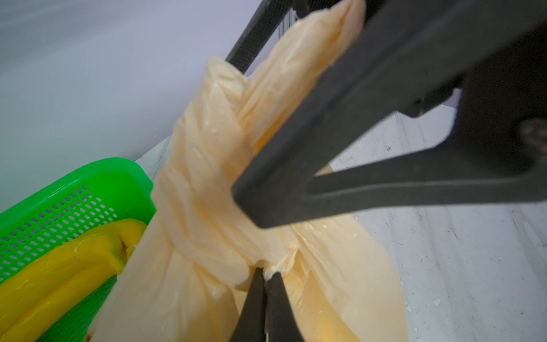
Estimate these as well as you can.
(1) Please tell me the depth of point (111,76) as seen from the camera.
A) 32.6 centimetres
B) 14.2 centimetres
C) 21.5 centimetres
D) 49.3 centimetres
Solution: A
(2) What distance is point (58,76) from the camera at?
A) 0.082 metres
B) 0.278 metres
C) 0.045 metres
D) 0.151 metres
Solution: B
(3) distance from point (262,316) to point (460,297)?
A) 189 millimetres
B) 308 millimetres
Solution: B
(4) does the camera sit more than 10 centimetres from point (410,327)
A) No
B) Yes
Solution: B
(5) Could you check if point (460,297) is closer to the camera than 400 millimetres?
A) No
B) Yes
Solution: B
